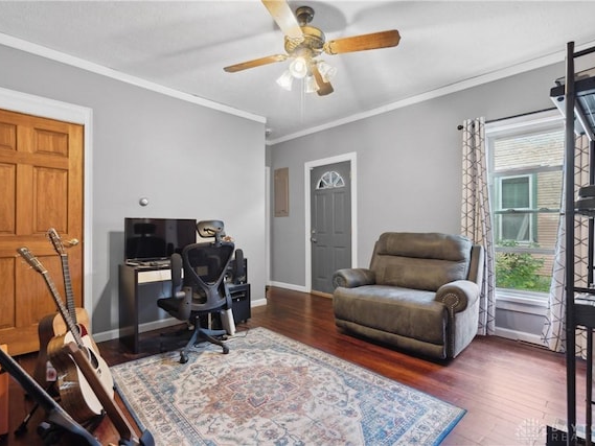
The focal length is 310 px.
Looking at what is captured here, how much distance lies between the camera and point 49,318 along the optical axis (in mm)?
2014

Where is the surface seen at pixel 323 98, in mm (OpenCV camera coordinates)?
(328, -1563, 3876)

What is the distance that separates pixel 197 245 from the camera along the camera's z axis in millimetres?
2496

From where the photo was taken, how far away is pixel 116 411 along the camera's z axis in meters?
1.38

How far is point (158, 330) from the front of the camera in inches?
132

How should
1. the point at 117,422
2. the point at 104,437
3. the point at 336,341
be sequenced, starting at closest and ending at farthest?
the point at 117,422, the point at 104,437, the point at 336,341

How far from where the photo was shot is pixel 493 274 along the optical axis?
3125mm

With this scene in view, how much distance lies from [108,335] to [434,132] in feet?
13.8

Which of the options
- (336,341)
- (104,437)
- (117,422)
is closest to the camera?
(117,422)

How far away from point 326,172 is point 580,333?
350cm

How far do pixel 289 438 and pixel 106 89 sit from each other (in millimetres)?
3451

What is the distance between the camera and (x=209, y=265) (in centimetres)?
262

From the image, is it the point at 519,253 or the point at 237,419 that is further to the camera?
the point at 519,253

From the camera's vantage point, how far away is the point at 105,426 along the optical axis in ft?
5.75

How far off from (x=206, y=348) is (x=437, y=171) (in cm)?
316

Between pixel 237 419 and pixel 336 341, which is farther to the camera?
pixel 336 341

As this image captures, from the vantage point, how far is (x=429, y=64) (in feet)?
10.0

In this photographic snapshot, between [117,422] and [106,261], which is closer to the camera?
[117,422]

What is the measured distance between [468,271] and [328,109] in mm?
2671

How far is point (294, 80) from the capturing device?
3434mm

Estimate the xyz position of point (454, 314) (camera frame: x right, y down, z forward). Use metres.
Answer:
(1.25, 0.73, 2.46)

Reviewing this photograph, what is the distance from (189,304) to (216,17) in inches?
88.5

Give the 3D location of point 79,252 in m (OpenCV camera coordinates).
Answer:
(-2.06, 0.28, 2.92)
